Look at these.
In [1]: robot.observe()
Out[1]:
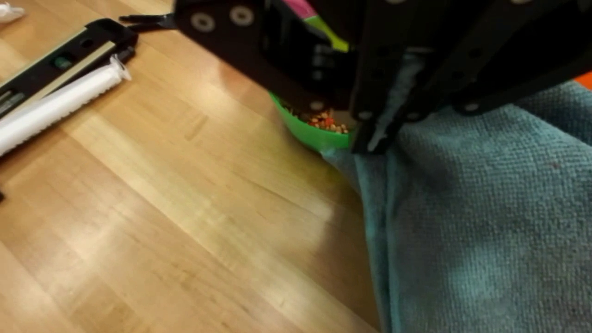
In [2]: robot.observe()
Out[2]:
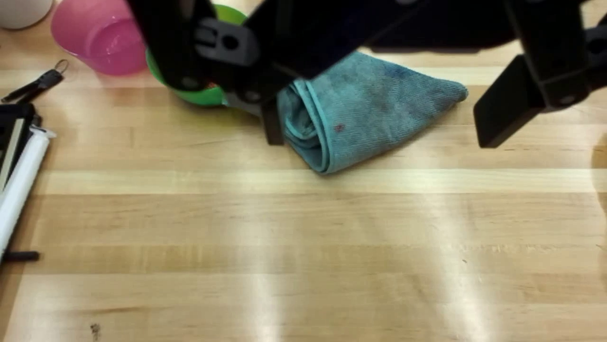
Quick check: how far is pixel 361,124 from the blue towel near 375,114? roughly 0.018 metres
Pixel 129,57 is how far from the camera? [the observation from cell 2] roughly 0.359 metres
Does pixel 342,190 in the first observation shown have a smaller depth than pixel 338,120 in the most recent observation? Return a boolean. true
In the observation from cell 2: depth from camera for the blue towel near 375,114 roughly 0.310 metres
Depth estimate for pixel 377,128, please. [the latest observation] roughly 0.308 metres
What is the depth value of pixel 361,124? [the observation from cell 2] roughly 0.304 metres
